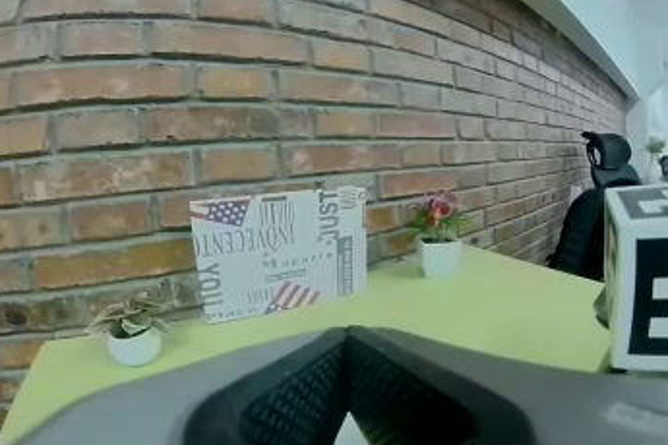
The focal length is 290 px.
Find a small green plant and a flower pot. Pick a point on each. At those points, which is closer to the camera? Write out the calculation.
Small green plant: at (438, 219), depth ≈ 47.7 cm
Flower pot: at (138, 349), depth ≈ 26.0 cm
Comparison: 26.0 < 47.7
Answer: flower pot
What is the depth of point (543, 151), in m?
0.91
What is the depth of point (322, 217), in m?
0.42
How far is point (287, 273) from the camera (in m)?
0.41
